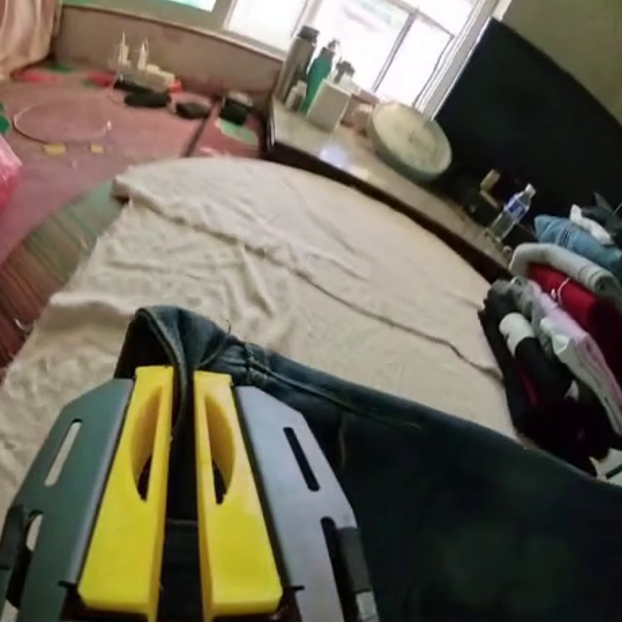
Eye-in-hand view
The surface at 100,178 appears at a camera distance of six hundred eighty-one millimetres.
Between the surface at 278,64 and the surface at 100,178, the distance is one thousand thirty-eight millimetres.
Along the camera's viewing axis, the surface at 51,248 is three hundred eighty-three millimetres out.
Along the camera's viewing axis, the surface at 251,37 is one thousand three hundred ninety-six millimetres out.
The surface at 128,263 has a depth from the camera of four hundred twenty-seven millimetres.
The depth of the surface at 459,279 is nine hundred ninety-six millimetres.
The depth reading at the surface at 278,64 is one thousand three hundred seventy-six millimetres.
